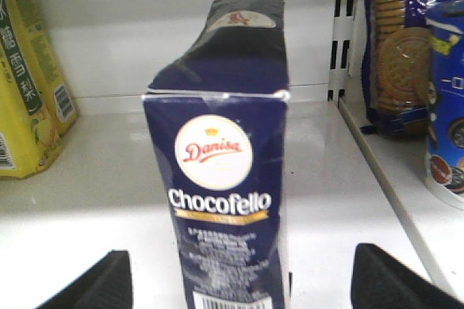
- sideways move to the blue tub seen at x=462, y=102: right by 120 mm
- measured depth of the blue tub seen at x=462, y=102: 213 mm
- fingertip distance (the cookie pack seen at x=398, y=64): 251 mm
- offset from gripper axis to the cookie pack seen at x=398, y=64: right by 124 mm and up by 45 mm
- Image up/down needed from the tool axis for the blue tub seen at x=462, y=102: up
